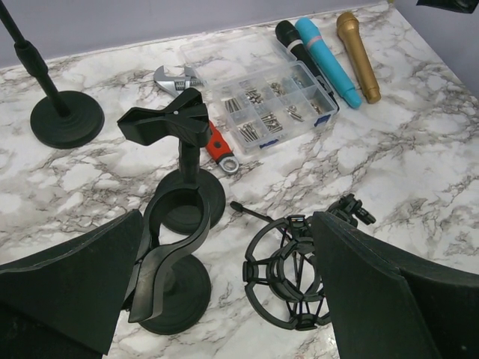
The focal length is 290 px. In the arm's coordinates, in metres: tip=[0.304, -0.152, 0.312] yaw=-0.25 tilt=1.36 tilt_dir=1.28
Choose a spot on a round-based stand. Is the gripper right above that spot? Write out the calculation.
Round-based stand: pixel (70, 131)
Where the gripper would land: (204, 292)
Gap right in the picture ≈ -0.225 m
Gap up in the picture ≈ 0.238 m
Picture right, in the arm's axes = (cos(yaw), sin(yaw)) = (cos(-0.25), sin(-0.25)) = (0.969, -0.247)
Picture up, in the arm's axes = (-sin(yaw), cos(yaw)) = (0.247, 0.969)
Move = gap right × picture right + gap up × picture up = -0.225 × (0.969, -0.247) + 0.238 × (0.247, 0.969) = (-0.159, 0.286) m
Goal = tip + move = (0.304, -0.152) + (-0.159, 0.286) = (0.145, 0.134) m
Length of the move = √((-0.159)² + 0.286²) = 0.327 m
Lined up (within 0.02 m)? 0.327 ≥ 0.02, so no
